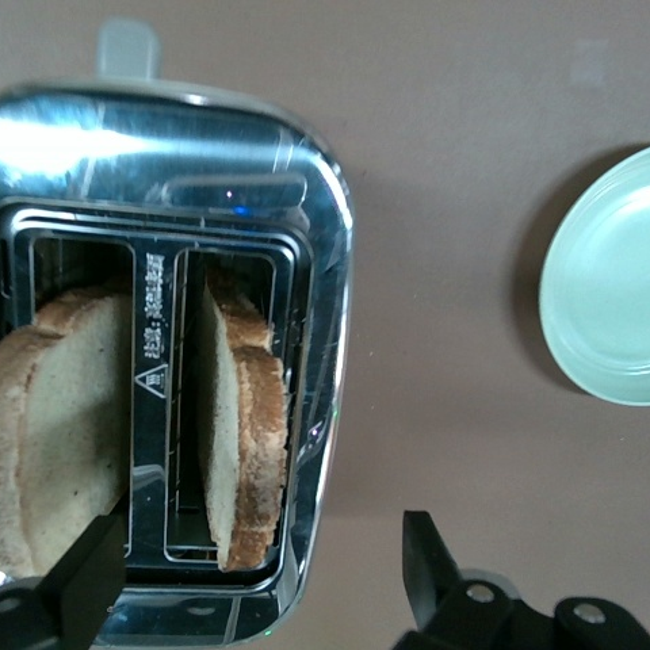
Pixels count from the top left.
If the gripper moves left in the camera's view, relative to the toaster is it heading away from it or toward it?
toward it
Of two statements, 'the toaster is left of the centre' and 'the toaster is right of the centre', which is false, the first or the second?
the second
